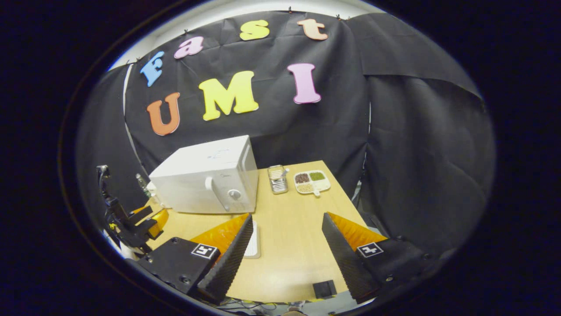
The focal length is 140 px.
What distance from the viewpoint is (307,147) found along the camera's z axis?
3.023 ft

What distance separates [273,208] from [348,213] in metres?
0.295

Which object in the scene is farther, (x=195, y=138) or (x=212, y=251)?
(x=195, y=138)

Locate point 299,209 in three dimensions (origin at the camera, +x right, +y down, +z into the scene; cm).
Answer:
(6.5, 21.3, 51.9)

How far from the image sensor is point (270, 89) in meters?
0.740

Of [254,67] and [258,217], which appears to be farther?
[254,67]

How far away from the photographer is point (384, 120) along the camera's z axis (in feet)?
2.234

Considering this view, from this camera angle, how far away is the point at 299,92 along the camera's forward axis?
0.745 m

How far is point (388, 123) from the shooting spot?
0.647 m

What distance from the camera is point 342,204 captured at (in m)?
0.502

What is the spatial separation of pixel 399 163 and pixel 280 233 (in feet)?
2.650

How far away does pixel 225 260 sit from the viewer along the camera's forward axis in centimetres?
6.1

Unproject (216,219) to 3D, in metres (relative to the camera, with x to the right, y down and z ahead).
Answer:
(-0.279, 0.276, 0.491)

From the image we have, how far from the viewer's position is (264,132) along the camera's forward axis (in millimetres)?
859

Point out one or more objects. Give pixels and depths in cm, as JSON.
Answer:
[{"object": "metal holder", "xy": [277, 179], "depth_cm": 61.3}, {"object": "table", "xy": [298, 245], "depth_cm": 36.8}, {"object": "microwave oven", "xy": [205, 182], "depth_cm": 39.0}]

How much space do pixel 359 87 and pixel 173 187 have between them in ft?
3.929

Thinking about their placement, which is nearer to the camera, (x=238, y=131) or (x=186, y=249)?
(x=186, y=249)

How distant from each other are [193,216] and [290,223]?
17.31 inches
